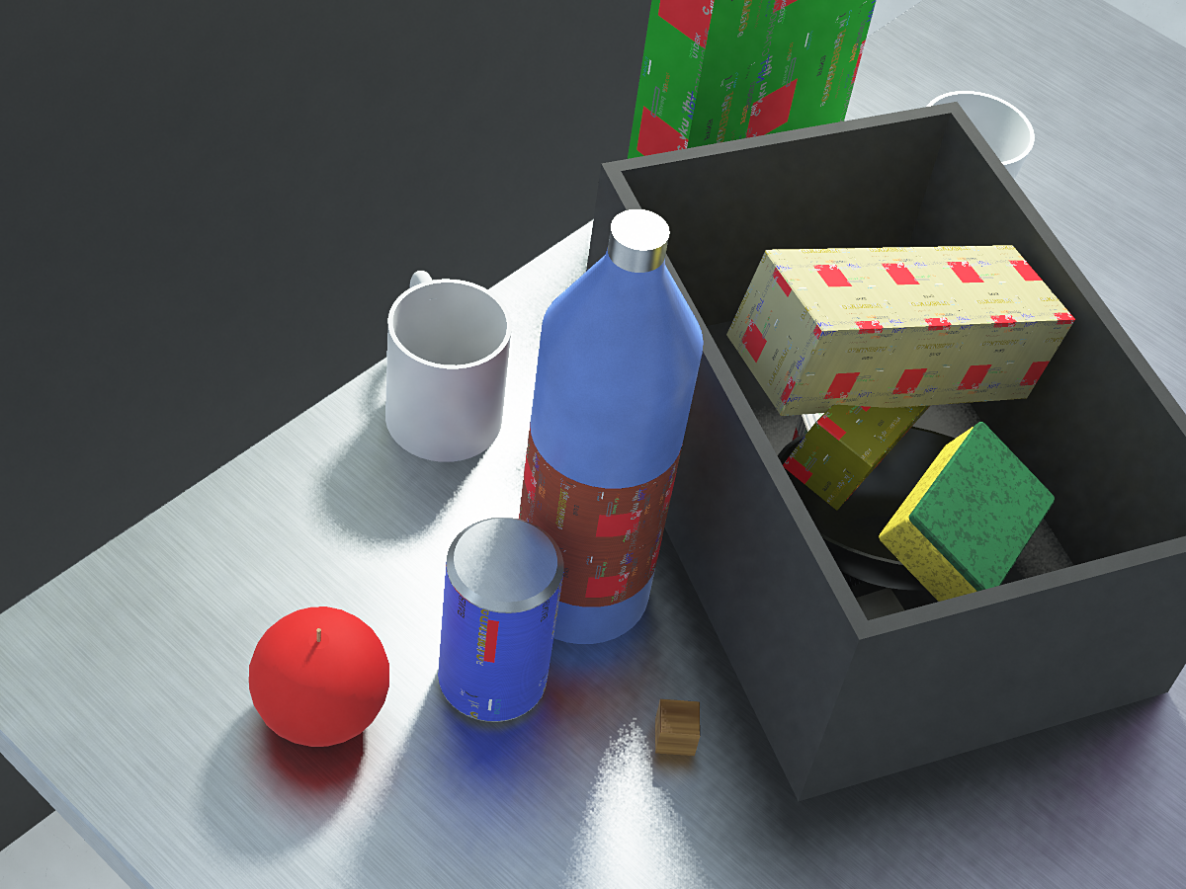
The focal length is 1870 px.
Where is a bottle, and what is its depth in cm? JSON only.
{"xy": [611, 427], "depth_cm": 99.8}
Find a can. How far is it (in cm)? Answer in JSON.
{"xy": [498, 617], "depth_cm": 102.6}
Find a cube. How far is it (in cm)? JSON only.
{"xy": [677, 727], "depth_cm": 109.6}
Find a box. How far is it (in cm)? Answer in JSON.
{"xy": [896, 327], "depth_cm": 108.7}
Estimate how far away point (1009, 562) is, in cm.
105.0
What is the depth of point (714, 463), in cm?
111.3
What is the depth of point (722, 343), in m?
1.330
